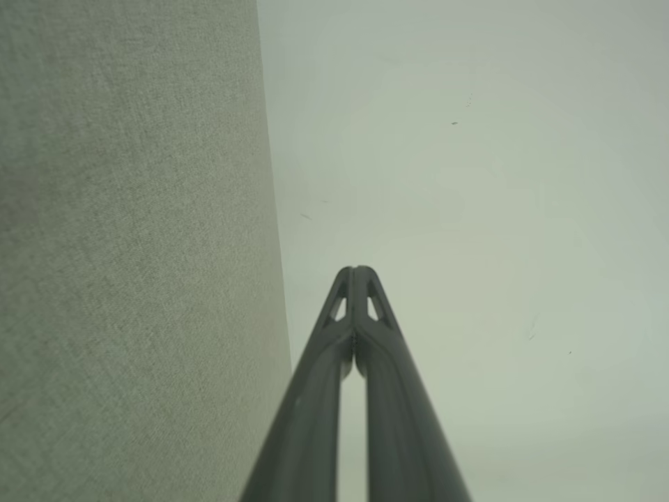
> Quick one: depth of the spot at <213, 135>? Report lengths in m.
0.187 metres
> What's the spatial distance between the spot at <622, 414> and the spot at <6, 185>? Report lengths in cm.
102.7 centimetres
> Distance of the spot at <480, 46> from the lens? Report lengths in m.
0.444 metres
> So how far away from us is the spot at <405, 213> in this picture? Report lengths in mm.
596 millimetres
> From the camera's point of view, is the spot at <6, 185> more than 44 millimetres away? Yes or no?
yes
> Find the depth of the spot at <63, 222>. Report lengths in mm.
110 millimetres
